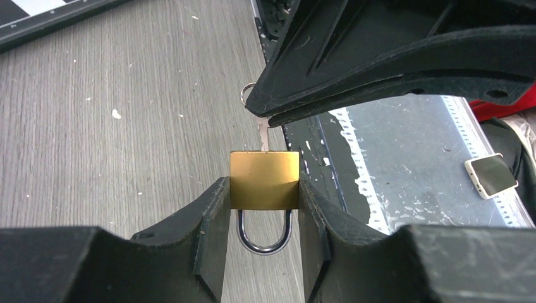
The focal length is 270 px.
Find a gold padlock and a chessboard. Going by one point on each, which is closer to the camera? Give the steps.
Gold padlock: pixel (265, 170), depth: about 14.2 cm
Chessboard: pixel (32, 18), depth: about 24.4 cm
Compare the depths: 14.2 < 24.4
Closer to the camera: gold padlock
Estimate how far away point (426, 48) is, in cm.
9.9
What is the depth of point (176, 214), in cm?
9.6
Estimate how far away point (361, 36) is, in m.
0.120
